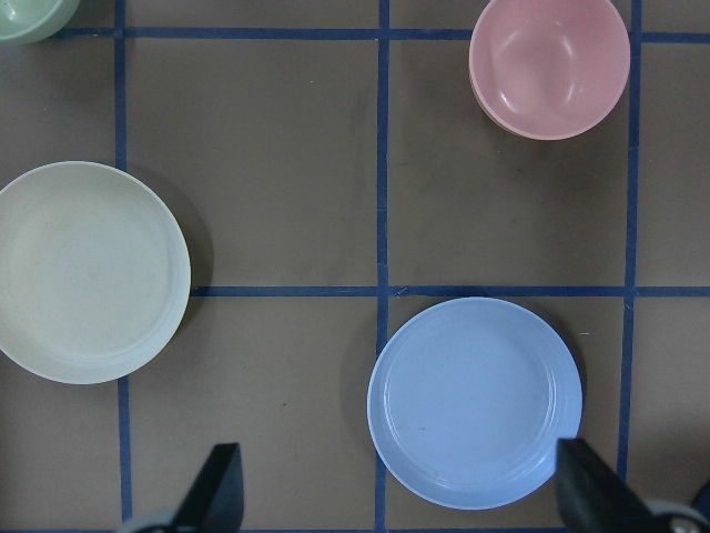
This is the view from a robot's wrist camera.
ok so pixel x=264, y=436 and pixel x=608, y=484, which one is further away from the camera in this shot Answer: pixel x=264, y=436
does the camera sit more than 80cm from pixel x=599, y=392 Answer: nope
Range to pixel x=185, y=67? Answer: 47.7cm
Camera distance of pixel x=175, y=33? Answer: 47.5cm
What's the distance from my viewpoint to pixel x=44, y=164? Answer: 47.9cm
